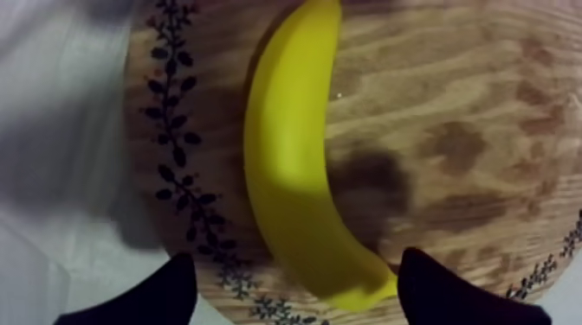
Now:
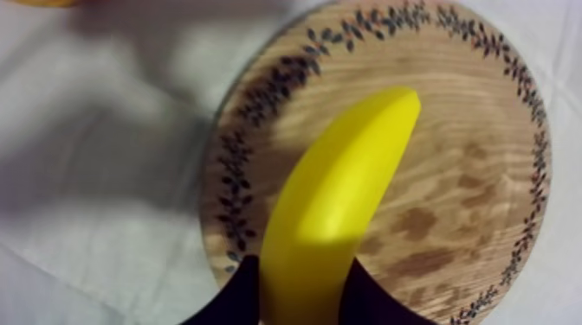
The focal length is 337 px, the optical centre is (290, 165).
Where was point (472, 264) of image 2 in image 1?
[529, 223]
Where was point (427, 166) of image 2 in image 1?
[472, 59]
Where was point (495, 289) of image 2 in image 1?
[554, 262]
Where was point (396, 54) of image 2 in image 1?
out of view
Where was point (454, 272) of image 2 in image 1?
[505, 231]
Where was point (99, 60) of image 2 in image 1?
out of view
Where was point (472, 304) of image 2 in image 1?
[524, 280]
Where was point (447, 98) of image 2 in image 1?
out of view
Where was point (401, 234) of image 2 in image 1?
[434, 161]
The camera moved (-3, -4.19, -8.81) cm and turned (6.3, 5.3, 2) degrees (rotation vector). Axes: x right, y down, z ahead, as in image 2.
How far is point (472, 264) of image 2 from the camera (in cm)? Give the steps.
Same point in image 1: (529, 223)
Lens distortion: too large to triangulate
Depth by eye ≈ 27.6 cm
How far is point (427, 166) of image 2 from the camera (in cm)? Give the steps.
Same point in image 1: (472, 59)
Lens distortion: too large to triangulate
Depth by eye ≈ 25.2 cm
